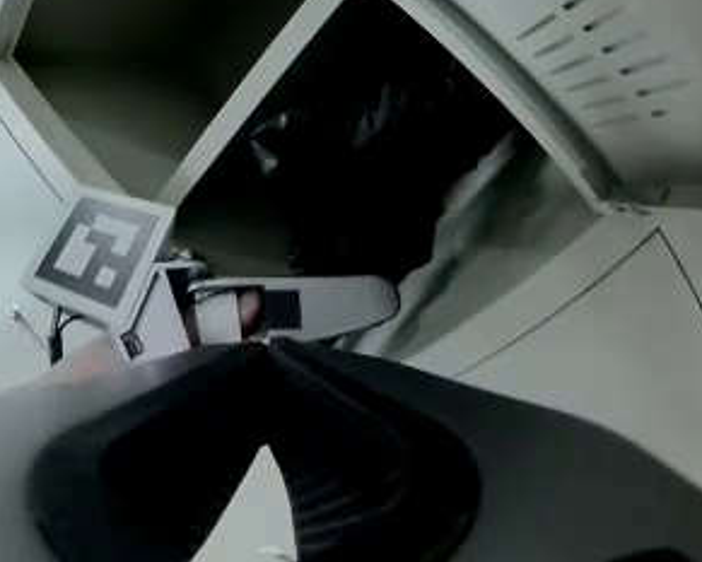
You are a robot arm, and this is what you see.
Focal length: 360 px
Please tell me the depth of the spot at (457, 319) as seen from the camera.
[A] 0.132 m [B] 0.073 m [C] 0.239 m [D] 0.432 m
[C]

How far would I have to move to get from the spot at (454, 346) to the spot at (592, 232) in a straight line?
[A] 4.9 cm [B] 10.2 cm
[B]

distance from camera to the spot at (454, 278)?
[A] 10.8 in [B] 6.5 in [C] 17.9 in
[A]

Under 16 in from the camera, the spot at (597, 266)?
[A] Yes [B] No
[A]

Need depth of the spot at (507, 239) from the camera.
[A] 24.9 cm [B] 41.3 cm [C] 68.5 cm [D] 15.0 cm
[A]

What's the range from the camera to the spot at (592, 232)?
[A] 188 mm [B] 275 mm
[A]

